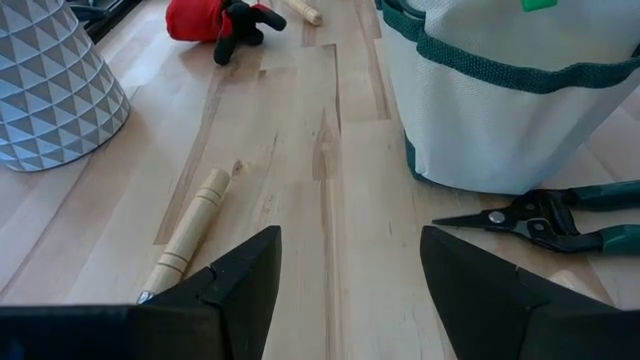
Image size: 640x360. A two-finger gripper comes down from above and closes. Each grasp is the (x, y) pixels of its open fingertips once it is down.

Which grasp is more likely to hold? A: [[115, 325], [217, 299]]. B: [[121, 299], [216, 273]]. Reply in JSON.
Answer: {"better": "B", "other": "slips"}

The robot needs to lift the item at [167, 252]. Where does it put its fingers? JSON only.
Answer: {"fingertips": [[160, 233], [234, 235]]}

